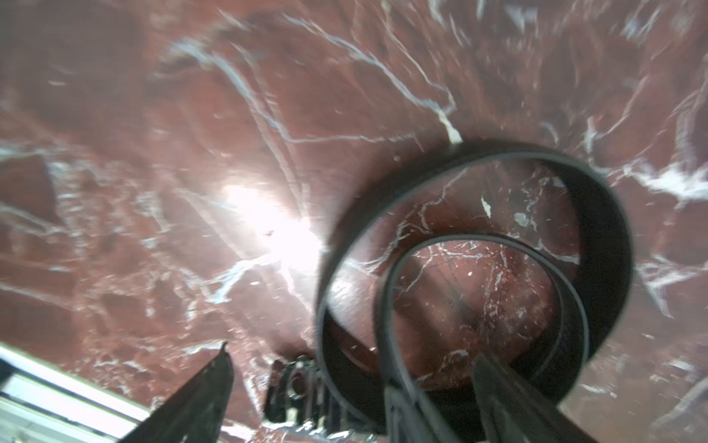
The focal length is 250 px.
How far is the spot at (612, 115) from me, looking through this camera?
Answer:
From where the picture was taken, the spot at (612, 115) is about 0.143 metres away.
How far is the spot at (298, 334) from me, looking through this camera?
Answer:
From where the picture was taken, the spot at (298, 334) is about 0.187 metres away.
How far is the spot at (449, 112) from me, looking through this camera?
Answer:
From where the picture was taken, the spot at (449, 112) is about 0.135 metres away.
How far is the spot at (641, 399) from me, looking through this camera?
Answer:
From where the picture was taken, the spot at (641, 399) is about 0.259 metres away.
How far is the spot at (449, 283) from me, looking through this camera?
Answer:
From where the picture was taken, the spot at (449, 283) is about 0.180 metres away.
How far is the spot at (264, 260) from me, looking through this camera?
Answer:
From where the picture was taken, the spot at (264, 260) is about 0.160 metres away.
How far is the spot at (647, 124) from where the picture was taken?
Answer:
The spot at (647, 124) lies at roughly 0.147 metres from the camera.
